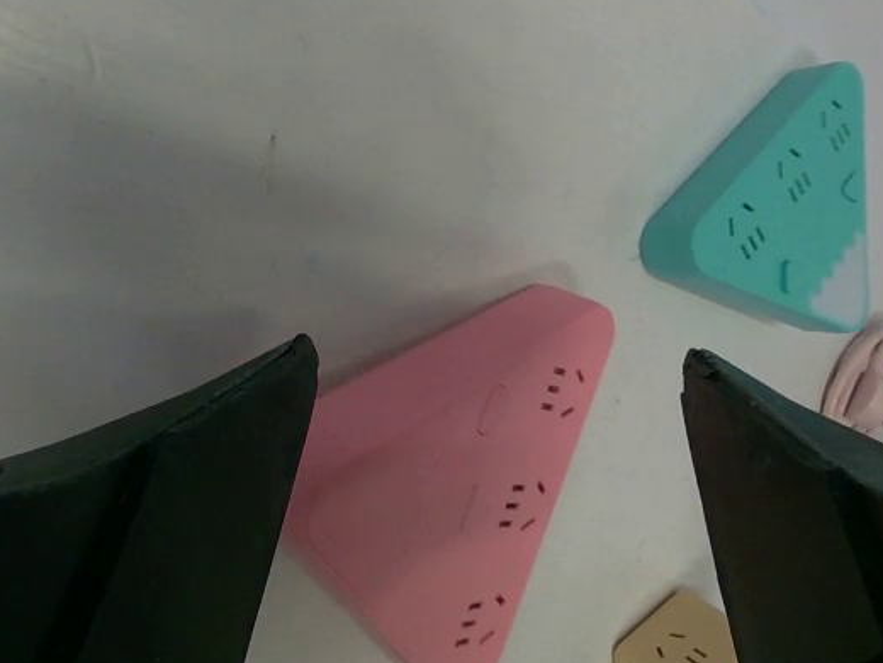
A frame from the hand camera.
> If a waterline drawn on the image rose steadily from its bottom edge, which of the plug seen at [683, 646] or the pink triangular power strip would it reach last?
The pink triangular power strip
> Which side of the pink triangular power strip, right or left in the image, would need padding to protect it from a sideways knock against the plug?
Right
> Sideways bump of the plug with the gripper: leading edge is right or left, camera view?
Right
